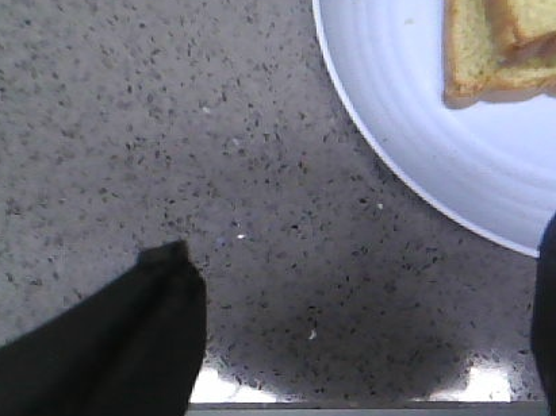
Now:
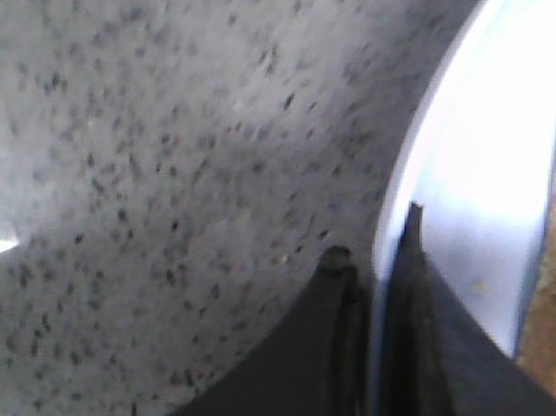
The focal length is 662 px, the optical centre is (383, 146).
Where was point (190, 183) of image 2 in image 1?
out of view
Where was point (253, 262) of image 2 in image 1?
[291, 4]
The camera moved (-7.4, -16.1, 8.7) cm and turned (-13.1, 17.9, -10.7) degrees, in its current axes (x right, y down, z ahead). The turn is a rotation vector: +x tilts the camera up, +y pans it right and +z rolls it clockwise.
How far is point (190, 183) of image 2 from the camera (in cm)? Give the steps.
In image 1: out of view, so can't triangulate
Estimated depth ≈ 14.5 cm
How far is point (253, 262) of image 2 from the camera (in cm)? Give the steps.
In image 1: (291, 4)
Lens distortion: small
Without the rotation = (291, 4) rotated by (13.1, -17.9, 10.7) degrees = (95, -229)
Shift in y = -229 − 262 = -491 px
Pixels from centre = -229 − 146 = -375 px
Depth = (focal length × move down − pixels from centre × move ahead) ÷ shift = (662 × (-16.1) − (-375) × 8.7) ÷ (-491) = (-10658.2 − (-3262.5)) ÷ (-491) = -7395.7 ÷ (-491) = 15.1 cm
